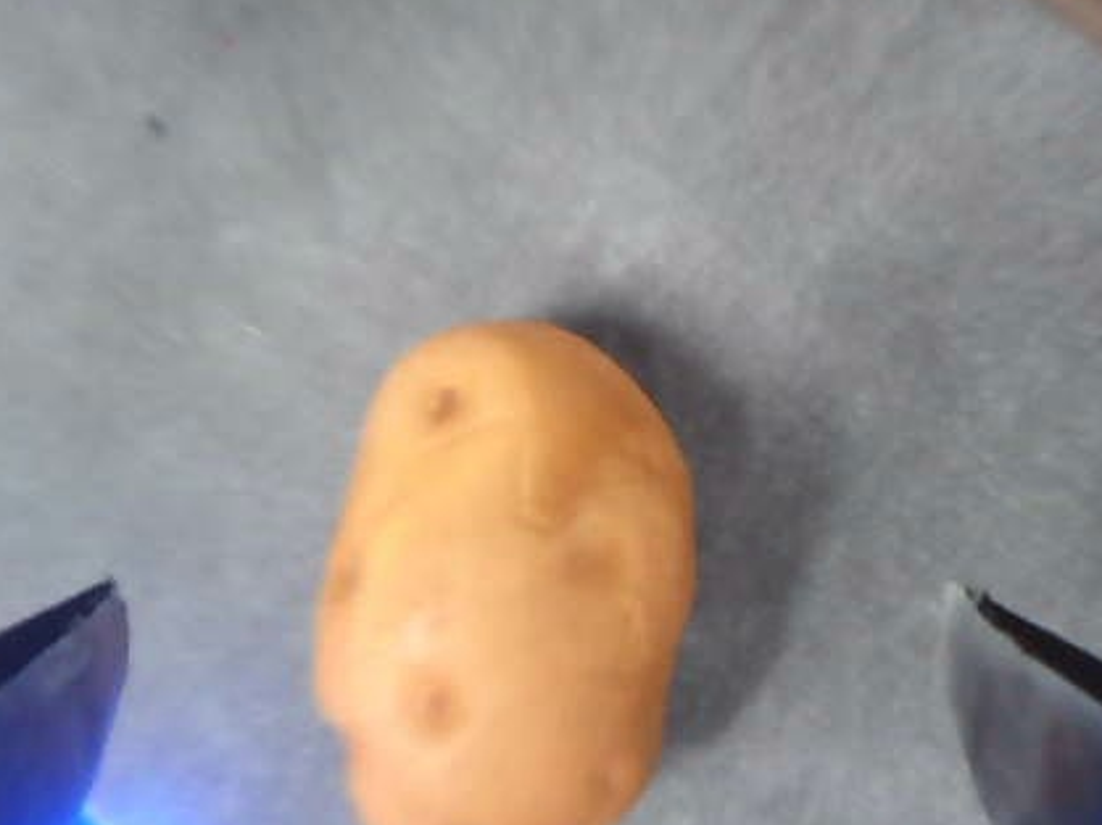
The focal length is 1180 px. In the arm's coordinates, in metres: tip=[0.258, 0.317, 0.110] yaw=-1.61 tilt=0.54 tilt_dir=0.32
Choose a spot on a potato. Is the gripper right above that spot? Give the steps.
Potato: pixel (504, 597)
Going straight down, the gripper lands at: (619, 596)
Gap right in the image ≈ -0.017 m
Gap up in the image ≈ 0.000 m
Image right, in the arm's axes = (cos(yaw), sin(yaw)) = (cos(-1.61), sin(-1.61)) = (-0.039, -0.999)
Image up, in the arm's axes = (-sin(yaw), cos(yaw)) = (0.999, -0.039)
Move = gap right × image right + gap up × image up = -0.017 × (-0.039, -0.999) + 0.000 × (0.999, -0.039) = (0.001, 0.017) m
New position = tip + move = (0.258, 0.317) + (0.001, 0.017) = (0.259, 0.334) m
Distance to move = √(0.001² + 0.017²) = 0.017 m
Lined up (within 0.02 m)? 0.017 < 0.02, so yes
